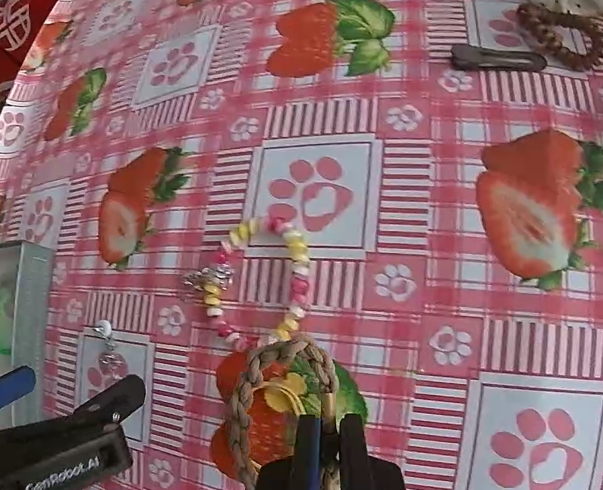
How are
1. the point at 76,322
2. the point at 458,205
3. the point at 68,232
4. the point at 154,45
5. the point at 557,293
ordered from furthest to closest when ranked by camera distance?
the point at 154,45, the point at 68,232, the point at 76,322, the point at 458,205, the point at 557,293

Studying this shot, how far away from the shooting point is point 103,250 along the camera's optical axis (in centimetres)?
27.7

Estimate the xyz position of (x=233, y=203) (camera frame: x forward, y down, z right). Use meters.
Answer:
(0.245, -0.025, -0.040)

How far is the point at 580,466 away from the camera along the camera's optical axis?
5.54 inches

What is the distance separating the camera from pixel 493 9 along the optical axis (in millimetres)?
225

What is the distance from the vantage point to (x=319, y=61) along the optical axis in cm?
25.5

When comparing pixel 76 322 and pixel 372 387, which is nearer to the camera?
pixel 372 387

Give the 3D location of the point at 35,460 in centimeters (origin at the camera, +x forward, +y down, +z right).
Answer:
(12.3, 7.8, -10.8)

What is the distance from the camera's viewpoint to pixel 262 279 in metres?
0.224

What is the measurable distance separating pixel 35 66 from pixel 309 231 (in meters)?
0.452

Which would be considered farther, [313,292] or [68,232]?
[68,232]

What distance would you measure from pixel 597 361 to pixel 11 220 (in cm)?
48.5

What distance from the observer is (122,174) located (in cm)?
29.1

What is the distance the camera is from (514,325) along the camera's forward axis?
0.173 metres

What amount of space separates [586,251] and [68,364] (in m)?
0.340

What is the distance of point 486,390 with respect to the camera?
6.65 inches

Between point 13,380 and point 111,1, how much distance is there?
1.413 feet
